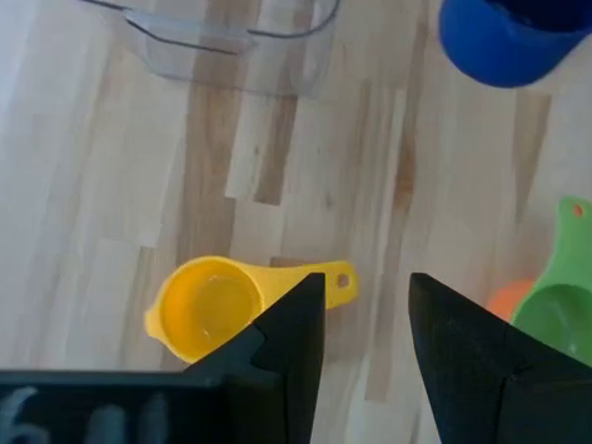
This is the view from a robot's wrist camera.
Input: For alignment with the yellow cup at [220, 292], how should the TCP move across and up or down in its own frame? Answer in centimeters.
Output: The sideways and vertical offset from the gripper's axis to the yellow cup at [220, 292] is 9.7 cm to the left and 9.8 cm down.
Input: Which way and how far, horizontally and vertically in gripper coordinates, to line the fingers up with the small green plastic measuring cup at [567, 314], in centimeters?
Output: In the tool frame, pointing the fingers straight at the small green plastic measuring cup at [567, 314] calls for a shift of 16.1 cm to the right and 11.1 cm down.
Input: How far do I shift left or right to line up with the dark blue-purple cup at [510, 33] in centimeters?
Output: For the dark blue-purple cup at [510, 33]: 6.6 cm to the right.
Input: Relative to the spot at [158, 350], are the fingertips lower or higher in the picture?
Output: The fingertips are higher in the picture.
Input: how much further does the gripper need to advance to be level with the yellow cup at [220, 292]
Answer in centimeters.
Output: 17.2 cm along the approach axis.
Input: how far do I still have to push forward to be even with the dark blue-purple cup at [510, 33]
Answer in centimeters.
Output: Roughly 9.8 cm.
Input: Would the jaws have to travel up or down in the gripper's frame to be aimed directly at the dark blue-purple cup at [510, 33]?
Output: In gripper coordinates, the vertical direction toward the dark blue-purple cup at [510, 33] is up.
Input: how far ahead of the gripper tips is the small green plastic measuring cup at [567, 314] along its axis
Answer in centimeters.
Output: 16.2 cm more.
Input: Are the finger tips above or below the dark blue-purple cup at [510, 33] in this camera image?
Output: The finger tips appear below the dark blue-purple cup at [510, 33] in the camera image.
